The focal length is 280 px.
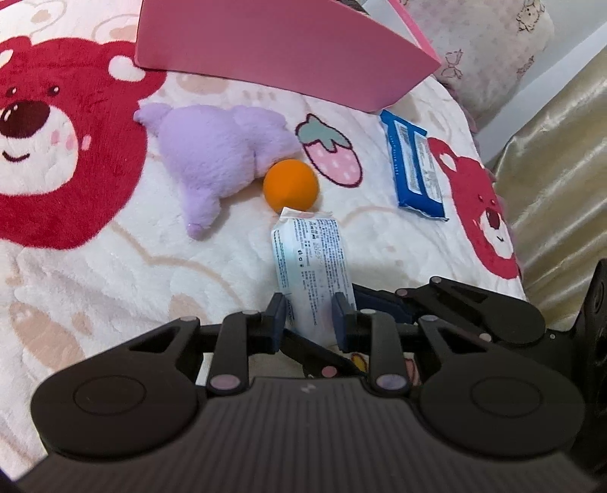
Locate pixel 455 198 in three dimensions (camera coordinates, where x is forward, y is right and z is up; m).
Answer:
(0.344, 0.202, 0.047)

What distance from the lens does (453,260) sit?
297 mm

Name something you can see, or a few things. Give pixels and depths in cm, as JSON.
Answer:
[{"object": "white packet", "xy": [311, 261], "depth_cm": 16.6}]

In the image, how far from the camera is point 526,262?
63.7 cm

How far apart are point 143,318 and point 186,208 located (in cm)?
7.1

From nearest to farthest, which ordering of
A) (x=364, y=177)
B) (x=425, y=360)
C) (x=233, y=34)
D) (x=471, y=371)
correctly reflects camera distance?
(x=471, y=371) < (x=425, y=360) < (x=233, y=34) < (x=364, y=177)

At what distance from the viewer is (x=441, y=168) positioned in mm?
352

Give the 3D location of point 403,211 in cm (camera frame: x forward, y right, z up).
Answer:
(28.1, 10.1, 2.2)

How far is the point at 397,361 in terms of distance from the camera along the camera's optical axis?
0.225ft

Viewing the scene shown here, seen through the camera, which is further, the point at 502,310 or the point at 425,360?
the point at 502,310

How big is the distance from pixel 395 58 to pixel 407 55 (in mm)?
13

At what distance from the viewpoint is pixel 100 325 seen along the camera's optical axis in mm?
119

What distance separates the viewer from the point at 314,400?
55mm

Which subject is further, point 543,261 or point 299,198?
point 543,261

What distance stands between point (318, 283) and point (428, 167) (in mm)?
236

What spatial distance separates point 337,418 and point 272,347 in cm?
5.7

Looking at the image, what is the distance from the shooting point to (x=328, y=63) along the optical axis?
9.18 inches

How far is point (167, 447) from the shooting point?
3.7cm
